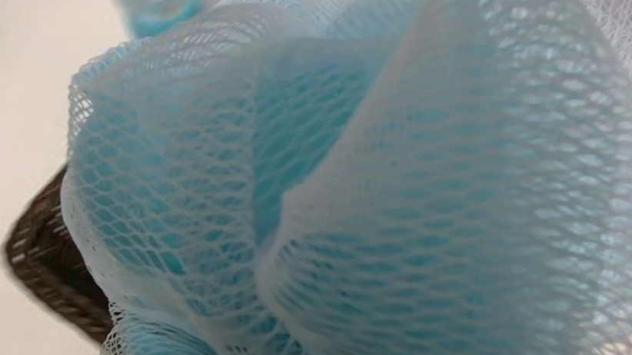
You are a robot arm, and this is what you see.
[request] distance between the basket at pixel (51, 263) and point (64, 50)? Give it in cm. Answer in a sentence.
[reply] It's about 34.9 cm.
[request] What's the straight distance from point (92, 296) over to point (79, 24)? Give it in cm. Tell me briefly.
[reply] Best guess: 40.5 cm.
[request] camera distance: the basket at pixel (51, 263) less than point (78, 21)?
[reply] yep
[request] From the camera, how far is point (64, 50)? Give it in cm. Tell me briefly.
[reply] 53.5 cm.
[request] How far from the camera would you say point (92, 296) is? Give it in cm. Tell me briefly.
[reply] 25.9 cm, roughly.
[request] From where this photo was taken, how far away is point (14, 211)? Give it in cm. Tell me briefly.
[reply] Estimated at 43.0 cm.
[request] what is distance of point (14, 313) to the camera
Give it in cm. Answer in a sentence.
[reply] The camera is 38.3 cm from point (14, 313).
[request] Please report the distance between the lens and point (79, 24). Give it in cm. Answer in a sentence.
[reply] Point (79, 24) sits about 55.6 cm away.
